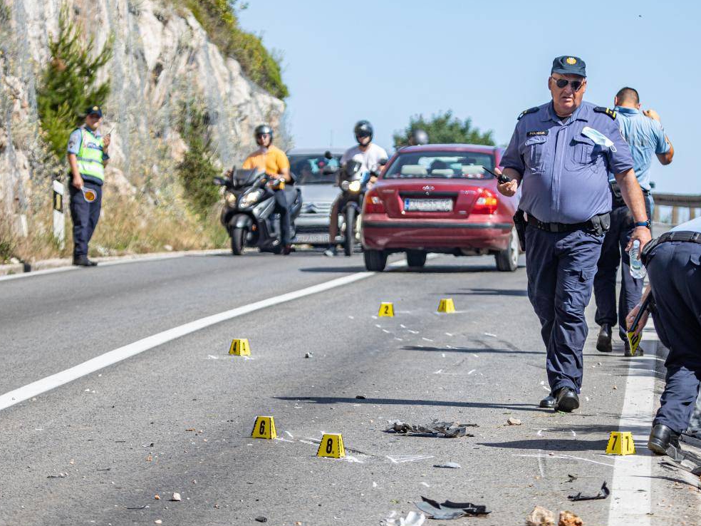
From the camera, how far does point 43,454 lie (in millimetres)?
14265

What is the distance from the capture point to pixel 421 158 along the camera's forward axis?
1511 inches

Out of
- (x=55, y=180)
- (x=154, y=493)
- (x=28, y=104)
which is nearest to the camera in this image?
(x=154, y=493)

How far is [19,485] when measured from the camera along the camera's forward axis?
42.3 ft

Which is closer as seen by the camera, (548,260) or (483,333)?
(548,260)

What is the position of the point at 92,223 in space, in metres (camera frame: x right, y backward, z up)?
(-3.62, -39.25, 0.56)

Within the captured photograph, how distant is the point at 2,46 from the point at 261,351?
28.2 m

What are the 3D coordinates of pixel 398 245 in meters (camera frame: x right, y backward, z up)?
(0.64, -36.84, 0.23)

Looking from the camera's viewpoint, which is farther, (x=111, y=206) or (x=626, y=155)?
(x=111, y=206)

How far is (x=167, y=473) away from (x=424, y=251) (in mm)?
25591

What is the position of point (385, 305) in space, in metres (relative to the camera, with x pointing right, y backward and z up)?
(0.35, -27.33, -0.42)

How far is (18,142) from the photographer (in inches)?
1894

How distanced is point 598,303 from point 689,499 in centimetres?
1038

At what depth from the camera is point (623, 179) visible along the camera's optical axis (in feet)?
55.9

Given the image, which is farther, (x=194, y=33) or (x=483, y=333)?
(x=194, y=33)

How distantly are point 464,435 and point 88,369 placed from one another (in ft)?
16.2

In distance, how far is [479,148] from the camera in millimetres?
38109

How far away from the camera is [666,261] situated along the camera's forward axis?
13.9m

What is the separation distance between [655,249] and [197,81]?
5762 cm

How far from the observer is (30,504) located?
1221cm

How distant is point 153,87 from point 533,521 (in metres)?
55.6

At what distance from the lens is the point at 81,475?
43.9 ft

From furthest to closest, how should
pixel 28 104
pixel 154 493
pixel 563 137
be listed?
pixel 28 104, pixel 563 137, pixel 154 493
